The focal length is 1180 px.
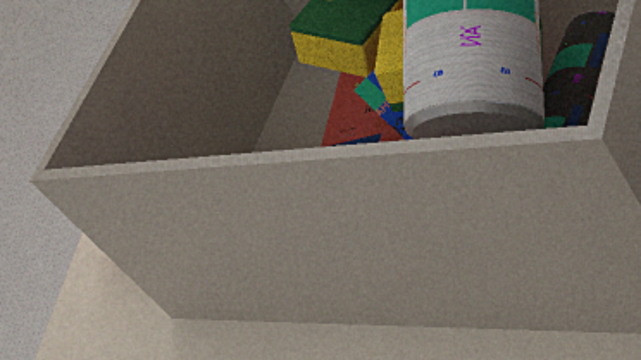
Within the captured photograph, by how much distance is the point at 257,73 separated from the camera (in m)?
0.974

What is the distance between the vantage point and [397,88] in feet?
2.330

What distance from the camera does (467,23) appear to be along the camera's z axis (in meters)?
0.615

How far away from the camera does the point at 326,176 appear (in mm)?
656

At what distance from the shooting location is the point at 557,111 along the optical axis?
686 mm

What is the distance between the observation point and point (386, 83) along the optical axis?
2.324 feet

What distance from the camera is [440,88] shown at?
2.004 feet

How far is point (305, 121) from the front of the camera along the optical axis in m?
0.954

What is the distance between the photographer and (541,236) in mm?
634
